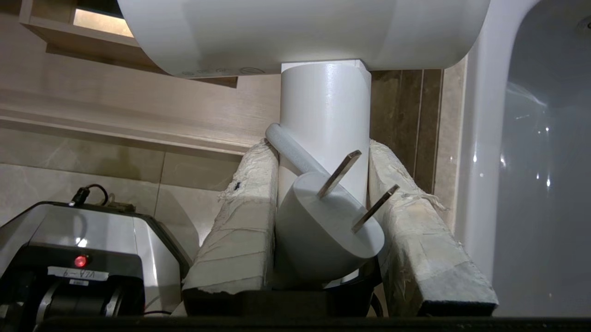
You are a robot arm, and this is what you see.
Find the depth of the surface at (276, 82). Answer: 31.0 inches.
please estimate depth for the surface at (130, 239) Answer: 27.9 inches.
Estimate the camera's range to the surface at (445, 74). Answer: 20.9 inches.
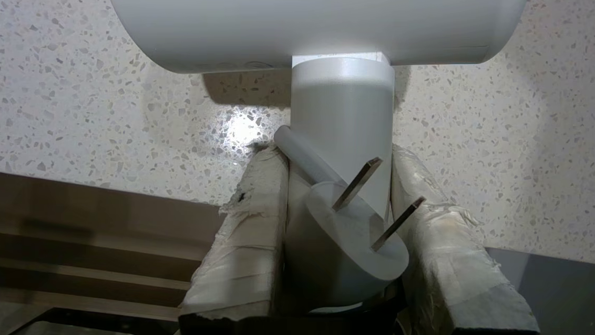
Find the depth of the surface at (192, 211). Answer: 31.3 inches.
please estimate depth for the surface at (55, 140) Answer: 8.7 inches.
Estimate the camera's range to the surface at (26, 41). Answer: 8.6 inches.
